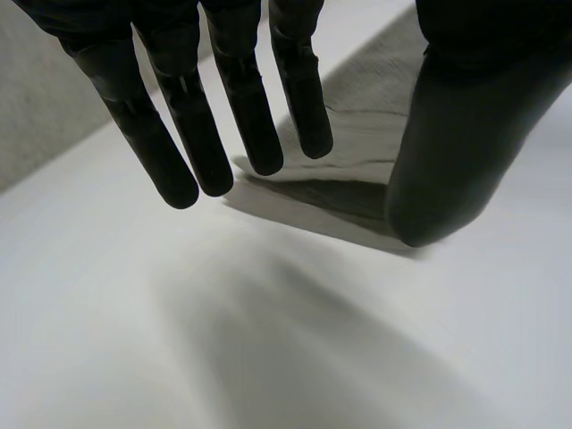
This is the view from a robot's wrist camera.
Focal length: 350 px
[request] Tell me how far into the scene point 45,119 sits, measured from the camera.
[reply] Roughly 61.1 centimetres.
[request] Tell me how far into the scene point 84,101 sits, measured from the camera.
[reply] Roughly 64.0 centimetres.
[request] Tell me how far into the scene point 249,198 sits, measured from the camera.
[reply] Roughly 37.3 centimetres.
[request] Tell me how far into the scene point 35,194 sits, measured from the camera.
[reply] Roughly 55.7 centimetres.
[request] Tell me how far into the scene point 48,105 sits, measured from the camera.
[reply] Roughly 60.8 centimetres.
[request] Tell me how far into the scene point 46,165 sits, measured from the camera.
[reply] Roughly 62.8 centimetres.
